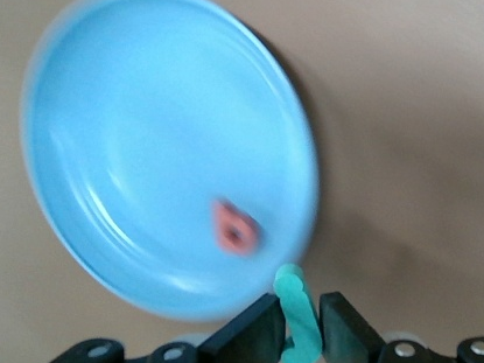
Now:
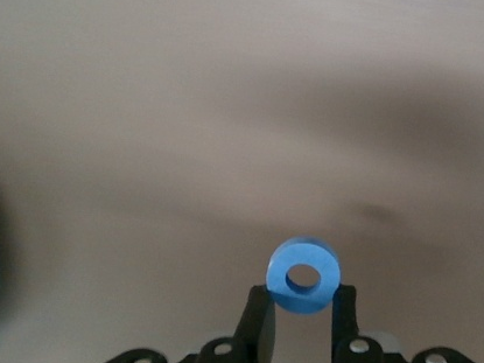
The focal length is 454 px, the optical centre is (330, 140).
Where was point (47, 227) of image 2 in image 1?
[370, 224]
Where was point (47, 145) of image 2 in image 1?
[414, 150]
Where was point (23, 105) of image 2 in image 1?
[410, 104]
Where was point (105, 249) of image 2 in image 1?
[421, 266]
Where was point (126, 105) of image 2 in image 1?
out of view
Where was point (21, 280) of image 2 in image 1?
[313, 260]
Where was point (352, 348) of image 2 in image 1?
on the gripper
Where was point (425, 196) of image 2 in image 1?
out of view
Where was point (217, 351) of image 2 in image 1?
on the gripper
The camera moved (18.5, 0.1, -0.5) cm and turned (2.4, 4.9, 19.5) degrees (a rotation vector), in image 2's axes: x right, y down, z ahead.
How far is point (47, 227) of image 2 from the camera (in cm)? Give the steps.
In image 1: (370, 224)
Lens distortion: small
Corrected for the turn = (370, 224) rotated by (-2.4, -4.9, -19.5) degrees = (361, 231)
Parallax in x = 361 - 47 = 314 px
Pixels from centre = 361 - 330 = 31 px
Depth = (focal length × move right - pixels from centre × move ahead) / parallax = (454 × 18.5 - 31 × (-0.5)) / 314 = (8399 - (-15.5)) / 314 = 8414.5 / 314 = 26.8 cm
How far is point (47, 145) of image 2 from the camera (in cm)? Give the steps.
In image 1: (414, 150)
Lens distortion: small
Corrected for the turn = (414, 150) rotated by (-2.4, -4.9, -19.5) degrees = (377, 147)
Parallax in x = 377 - 47 = 330 px
Pixels from centre = 377 - 330 = 47 px
Depth = (focal length × move right - pixels from centre × move ahead) / parallax = (454 × 18.5 - 47 × (-0.5)) / 330 = (8399 - (-23.5)) / 330 = 8422.5 / 330 = 25.5 cm
